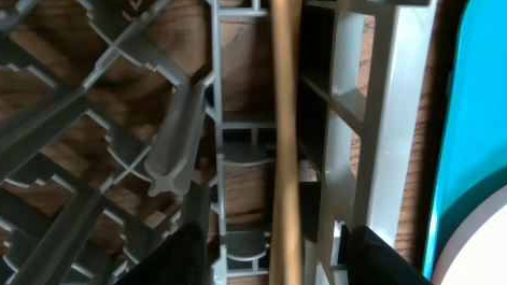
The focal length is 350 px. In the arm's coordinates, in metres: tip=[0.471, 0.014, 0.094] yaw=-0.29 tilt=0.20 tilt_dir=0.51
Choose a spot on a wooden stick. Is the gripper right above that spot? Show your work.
Wooden stick: at (289, 239)
Spot straight below the gripper: (253, 130)
Gap right in the image ≈ 0.012 m
Gap up in the image ≈ -0.032 m
Image right, in the arm's axes = (cos(yaw), sin(yaw)) = (cos(-0.29), sin(-0.29)) = (0.958, -0.286)
Image up, in the arm's axes = (-sin(yaw), cos(yaw)) = (0.286, 0.958)
Move = gap right × image right + gap up × image up = 0.012 × (0.958, -0.286) + (-0.032) × (0.286, 0.958) = (0.002, -0.034) m
Target = tip + move = (0.471, 0.014) + (0.002, -0.034) = (0.473, -0.020) m
Length of the move = √(0.002² + (-0.034)²) = 0.034 m
Lined up (within 0.02 m)? 0.034 ≥ 0.02, so no
